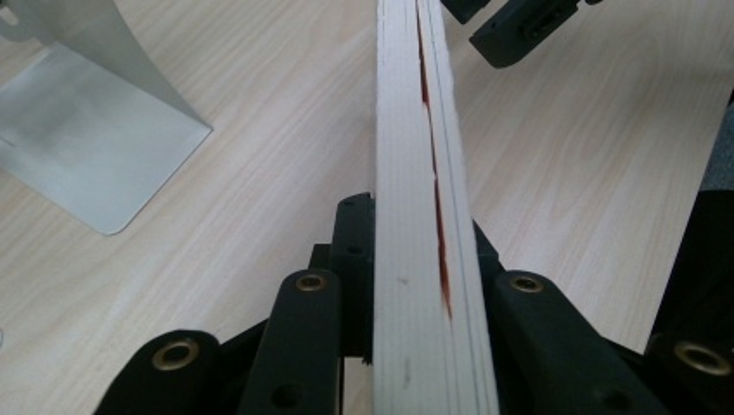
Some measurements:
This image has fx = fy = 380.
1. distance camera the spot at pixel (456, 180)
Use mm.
83 mm
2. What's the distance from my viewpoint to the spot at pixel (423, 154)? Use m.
0.086 m
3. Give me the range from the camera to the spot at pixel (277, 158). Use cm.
22.5 cm
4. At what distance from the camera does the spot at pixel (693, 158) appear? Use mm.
233 mm
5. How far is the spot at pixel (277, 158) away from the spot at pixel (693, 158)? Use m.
0.257 m
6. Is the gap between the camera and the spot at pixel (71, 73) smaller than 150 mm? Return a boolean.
False
